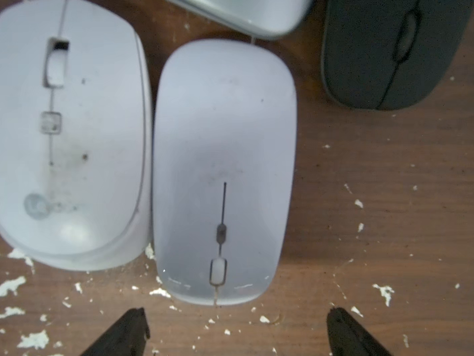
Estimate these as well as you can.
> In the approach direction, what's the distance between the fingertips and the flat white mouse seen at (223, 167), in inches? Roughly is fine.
About 1in
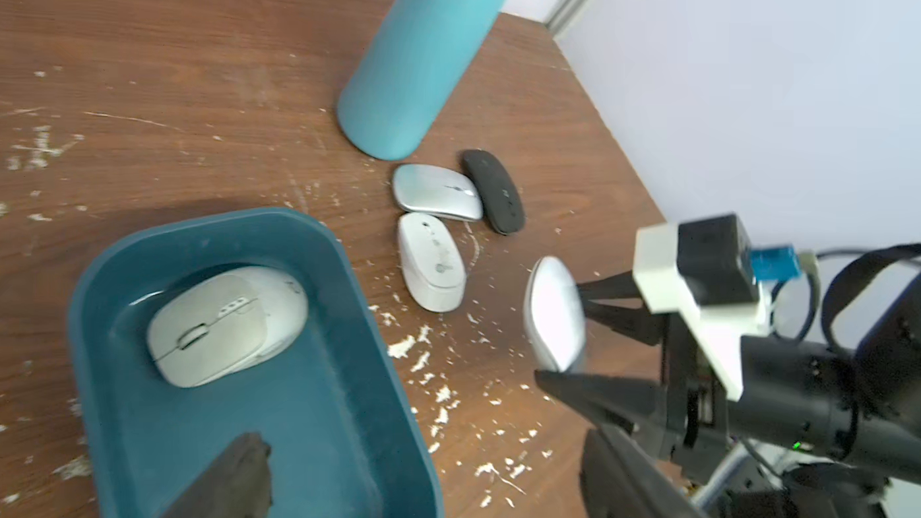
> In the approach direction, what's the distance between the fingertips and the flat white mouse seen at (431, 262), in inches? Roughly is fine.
About 11in
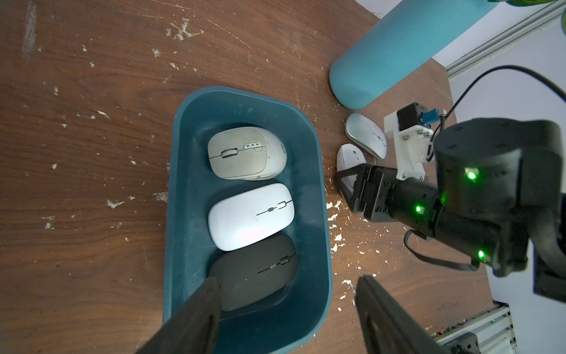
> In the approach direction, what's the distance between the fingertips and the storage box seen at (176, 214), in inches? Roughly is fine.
About 3in
